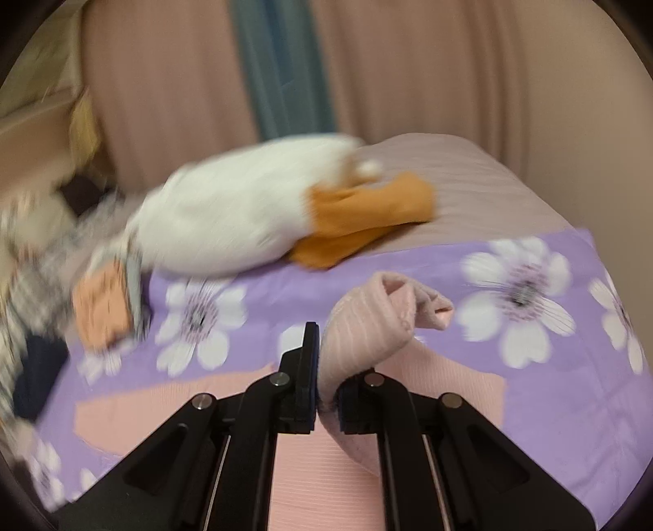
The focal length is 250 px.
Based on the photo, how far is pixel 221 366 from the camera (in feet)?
1.19

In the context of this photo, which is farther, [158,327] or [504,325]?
[158,327]

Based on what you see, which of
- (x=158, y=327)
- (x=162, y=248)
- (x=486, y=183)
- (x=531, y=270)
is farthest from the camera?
(x=486, y=183)

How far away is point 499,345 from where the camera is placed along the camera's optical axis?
286mm

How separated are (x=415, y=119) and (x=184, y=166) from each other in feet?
3.67

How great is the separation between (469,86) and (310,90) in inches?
26.89

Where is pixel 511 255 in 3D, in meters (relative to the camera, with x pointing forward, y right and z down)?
(0.322, 0.294, -0.019)

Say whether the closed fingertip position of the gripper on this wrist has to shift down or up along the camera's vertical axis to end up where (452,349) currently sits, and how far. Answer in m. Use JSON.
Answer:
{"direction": "down", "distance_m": 0.078}

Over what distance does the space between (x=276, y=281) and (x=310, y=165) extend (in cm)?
19.5

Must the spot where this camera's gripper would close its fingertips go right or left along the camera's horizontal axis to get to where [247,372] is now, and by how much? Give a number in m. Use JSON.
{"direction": "left", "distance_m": 0.123}

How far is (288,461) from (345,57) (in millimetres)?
1163

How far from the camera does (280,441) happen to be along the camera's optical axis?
254 mm

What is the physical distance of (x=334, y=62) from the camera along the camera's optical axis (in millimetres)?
745

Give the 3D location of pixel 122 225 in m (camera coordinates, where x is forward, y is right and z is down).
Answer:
(0.800, -0.887, -0.182)

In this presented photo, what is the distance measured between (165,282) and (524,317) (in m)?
0.72

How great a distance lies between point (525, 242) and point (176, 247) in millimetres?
604

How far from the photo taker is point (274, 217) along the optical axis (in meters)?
0.34

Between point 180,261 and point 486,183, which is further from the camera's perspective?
point 486,183

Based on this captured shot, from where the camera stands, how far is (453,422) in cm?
5.7

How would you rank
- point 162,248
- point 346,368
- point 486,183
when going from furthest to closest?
point 486,183, point 162,248, point 346,368

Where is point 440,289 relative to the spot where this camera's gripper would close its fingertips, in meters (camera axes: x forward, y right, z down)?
(0.210, 0.164, -0.004)

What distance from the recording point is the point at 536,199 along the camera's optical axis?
45.6 centimetres

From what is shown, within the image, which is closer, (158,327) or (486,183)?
(158,327)

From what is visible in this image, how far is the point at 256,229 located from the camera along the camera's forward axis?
359 mm

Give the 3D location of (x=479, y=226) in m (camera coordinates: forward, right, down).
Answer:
(0.425, 0.299, -0.081)

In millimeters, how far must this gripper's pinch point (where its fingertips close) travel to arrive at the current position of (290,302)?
272

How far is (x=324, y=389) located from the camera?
8.3cm
